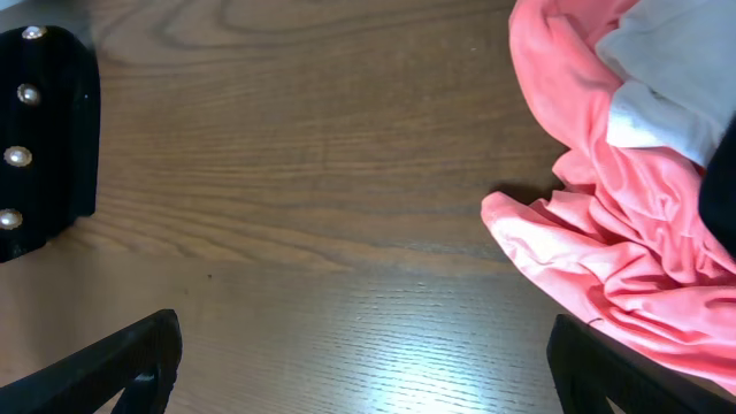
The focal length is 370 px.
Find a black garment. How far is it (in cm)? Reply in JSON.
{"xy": [52, 128], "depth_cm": 43.5}
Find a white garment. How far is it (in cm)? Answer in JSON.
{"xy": [668, 51], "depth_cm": 19.0}
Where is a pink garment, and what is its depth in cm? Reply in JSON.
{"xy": [612, 245], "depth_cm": 21.4}
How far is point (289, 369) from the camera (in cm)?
33.1
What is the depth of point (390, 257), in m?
0.293
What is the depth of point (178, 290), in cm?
39.1
